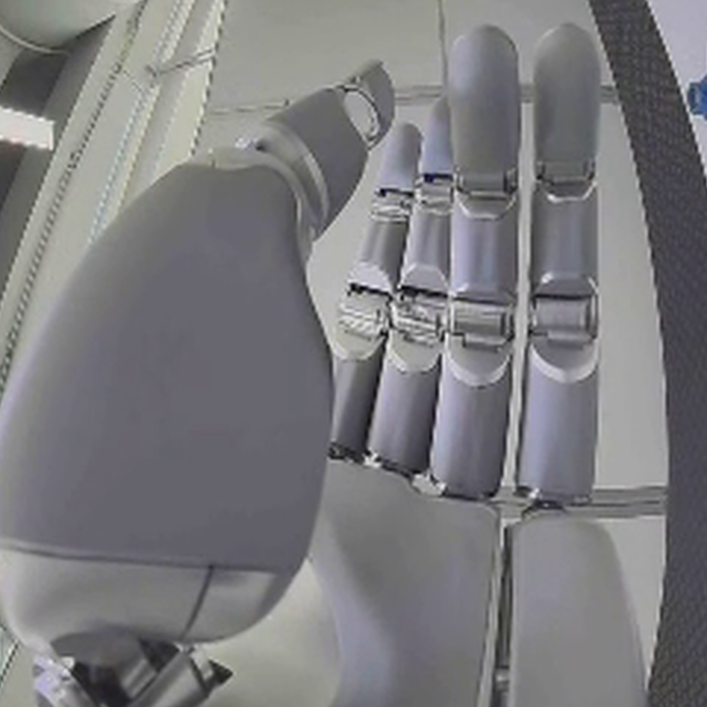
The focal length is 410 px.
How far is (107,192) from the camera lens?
5.298 feet

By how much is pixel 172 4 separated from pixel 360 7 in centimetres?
126.7

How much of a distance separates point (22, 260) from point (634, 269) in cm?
212.7

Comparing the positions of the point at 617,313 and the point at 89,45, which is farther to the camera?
the point at 89,45

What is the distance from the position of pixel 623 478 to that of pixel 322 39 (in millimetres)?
1425

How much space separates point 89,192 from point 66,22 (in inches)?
25.83

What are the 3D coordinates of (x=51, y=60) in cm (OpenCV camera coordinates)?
(-155.5, -114.4, 142.5)

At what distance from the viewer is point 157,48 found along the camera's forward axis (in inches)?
66.91

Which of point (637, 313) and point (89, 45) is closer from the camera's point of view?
point (637, 313)

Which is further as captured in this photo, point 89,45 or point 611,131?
point 89,45

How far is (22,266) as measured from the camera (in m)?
1.31

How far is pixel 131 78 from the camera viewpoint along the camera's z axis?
63.34 inches

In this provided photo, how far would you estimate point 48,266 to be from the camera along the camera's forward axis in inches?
55.34

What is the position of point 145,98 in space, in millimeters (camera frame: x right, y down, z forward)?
(-1077, -1031, 1703)

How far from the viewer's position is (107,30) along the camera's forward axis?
1.41 m

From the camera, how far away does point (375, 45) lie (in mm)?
1191

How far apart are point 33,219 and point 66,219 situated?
161 mm

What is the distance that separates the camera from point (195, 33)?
1.66 metres

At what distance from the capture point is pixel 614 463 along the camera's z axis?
84.1 cm

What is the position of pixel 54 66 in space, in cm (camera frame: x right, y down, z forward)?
(-154.6, -112.5, 144.9)

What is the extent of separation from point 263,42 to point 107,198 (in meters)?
0.97
